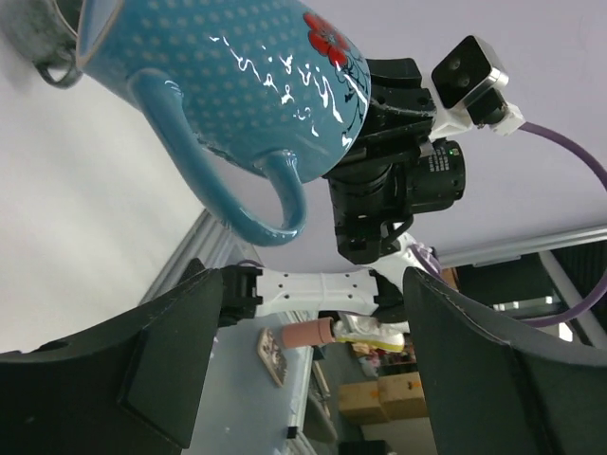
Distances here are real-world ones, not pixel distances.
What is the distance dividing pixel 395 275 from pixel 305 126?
373mm

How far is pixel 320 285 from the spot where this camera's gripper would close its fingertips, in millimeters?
449

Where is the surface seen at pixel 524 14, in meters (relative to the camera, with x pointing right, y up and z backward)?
(0.342, 0.338, -0.580)

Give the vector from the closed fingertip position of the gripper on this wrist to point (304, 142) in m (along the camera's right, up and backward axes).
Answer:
(-0.002, 0.055, -0.007)

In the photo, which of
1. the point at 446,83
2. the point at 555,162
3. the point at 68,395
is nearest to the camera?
the point at 68,395

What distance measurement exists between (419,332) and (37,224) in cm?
46.1

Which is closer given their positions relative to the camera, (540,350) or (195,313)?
(540,350)

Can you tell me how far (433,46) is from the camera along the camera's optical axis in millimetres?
623

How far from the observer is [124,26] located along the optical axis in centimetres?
11.2

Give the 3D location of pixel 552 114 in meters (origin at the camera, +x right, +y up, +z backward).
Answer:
(0.442, 0.206, -0.664)

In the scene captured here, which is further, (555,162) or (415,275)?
(555,162)

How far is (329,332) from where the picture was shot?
36.63 inches

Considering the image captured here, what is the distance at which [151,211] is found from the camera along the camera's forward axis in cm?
61.2

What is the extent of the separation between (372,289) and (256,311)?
0.186m

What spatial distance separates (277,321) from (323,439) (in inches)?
21.04

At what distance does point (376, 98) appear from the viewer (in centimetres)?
23.9

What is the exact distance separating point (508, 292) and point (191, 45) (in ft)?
3.303

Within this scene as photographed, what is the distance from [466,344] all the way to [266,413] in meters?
0.830

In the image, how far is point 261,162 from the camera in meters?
0.154

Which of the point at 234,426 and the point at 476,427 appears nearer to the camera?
the point at 476,427

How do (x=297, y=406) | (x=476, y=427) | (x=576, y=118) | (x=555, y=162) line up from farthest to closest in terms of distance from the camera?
1. (x=297, y=406)
2. (x=555, y=162)
3. (x=576, y=118)
4. (x=476, y=427)

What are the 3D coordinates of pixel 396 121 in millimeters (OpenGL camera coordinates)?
(59, 71, -248)

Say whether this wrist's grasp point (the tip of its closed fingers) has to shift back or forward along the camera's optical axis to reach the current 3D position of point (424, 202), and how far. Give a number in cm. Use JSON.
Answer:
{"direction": "forward", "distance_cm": 19.4}

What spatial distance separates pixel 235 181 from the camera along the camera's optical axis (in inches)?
33.09

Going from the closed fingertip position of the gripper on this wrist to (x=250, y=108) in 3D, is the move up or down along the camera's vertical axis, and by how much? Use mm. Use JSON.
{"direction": "up", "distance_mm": 64}

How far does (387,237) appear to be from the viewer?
379mm

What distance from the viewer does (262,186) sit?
83.9 cm
